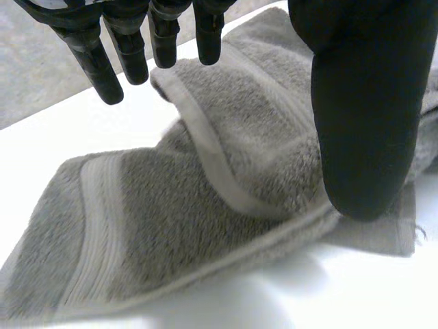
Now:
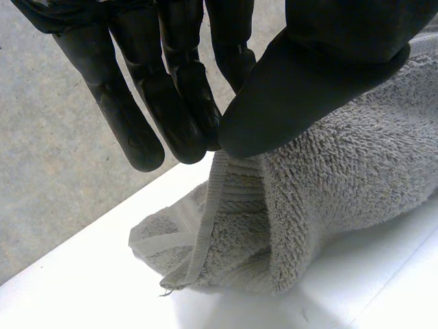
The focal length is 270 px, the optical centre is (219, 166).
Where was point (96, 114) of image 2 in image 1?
out of view
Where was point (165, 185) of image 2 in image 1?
[45, 120]
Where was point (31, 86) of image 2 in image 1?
out of view
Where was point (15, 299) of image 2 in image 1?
out of view
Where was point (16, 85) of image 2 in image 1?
out of view
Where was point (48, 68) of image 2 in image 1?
out of view
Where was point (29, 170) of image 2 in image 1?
out of view
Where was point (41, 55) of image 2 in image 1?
out of view
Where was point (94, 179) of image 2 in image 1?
out of view
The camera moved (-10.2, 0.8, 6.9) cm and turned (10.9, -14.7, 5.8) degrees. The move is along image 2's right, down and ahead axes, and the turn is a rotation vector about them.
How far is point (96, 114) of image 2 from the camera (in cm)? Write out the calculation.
Match in image 1: out of view, so can't triangulate
Estimated depth ≈ 57.3 cm
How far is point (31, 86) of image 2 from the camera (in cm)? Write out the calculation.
Match in image 1: out of view, so can't triangulate
Estimated depth ≈ 51.9 cm
